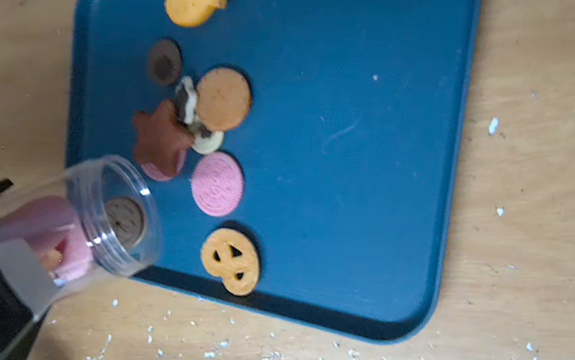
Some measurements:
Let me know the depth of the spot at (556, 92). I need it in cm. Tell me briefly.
The depth of the spot at (556, 92) is 25.1 cm.
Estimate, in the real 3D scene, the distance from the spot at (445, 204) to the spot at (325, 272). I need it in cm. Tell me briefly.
Measured in 3D, the distance from the spot at (445, 204) to the spot at (325, 272) is 8.5 cm.
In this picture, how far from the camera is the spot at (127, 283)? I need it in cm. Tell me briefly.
The estimated depth of the spot at (127, 283) from the camera is 37.4 cm.
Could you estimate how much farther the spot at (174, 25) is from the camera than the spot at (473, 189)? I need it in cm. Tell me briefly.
The range offset of the spot at (174, 25) beyond the spot at (473, 189) is 9.0 cm.
